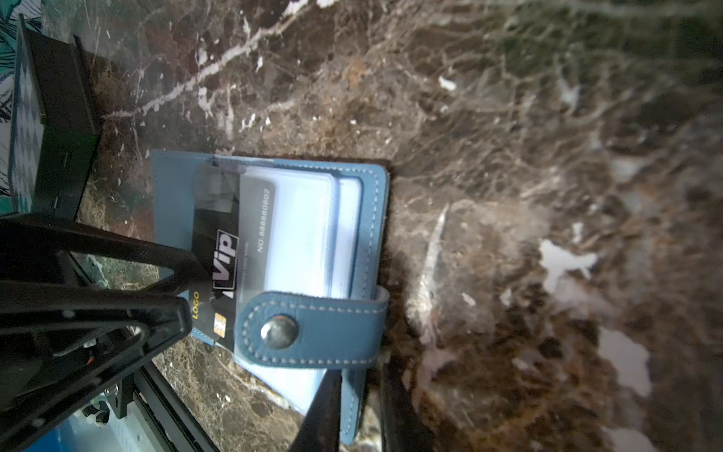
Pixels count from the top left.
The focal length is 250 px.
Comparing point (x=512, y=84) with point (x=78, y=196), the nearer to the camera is point (x=512, y=84).
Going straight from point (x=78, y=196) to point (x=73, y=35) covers 0.165 meters.
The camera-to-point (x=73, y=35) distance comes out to 0.278 meters.
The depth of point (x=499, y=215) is 0.073 meters.
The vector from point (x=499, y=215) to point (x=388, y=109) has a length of 0.050 meters.
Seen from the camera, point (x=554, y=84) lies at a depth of 0.065 meters.
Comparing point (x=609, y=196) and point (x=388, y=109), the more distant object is point (x=388, y=109).
